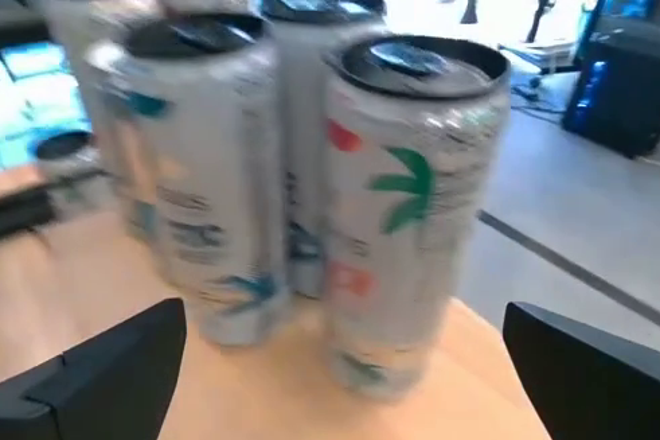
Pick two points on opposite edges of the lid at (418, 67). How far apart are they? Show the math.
Real size ≈ 5.6 cm
Edges: (329, 61), (508, 74)
Apparent size = √((508 - 329)² + (74 - 61)²) = 179 px
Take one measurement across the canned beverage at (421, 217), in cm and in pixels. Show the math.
Real size ≈ 5.4 cm
Edges: (329, 214), (474, 219)
Apparent size = √((474 - 329)² + (219 - 214)²) = 145 px
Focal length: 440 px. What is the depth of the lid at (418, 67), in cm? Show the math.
Distance from the camera = focal length × real size / apparent size = 440 × 5.6 / 179 = 13.8 cm
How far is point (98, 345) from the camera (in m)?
0.077
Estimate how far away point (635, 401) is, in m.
0.069
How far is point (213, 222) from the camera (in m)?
0.178
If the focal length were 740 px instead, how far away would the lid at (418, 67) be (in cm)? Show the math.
Distance from the camera = focal length × real size / apparent size = 740 × 5.6 / 179 = 23.2 cm
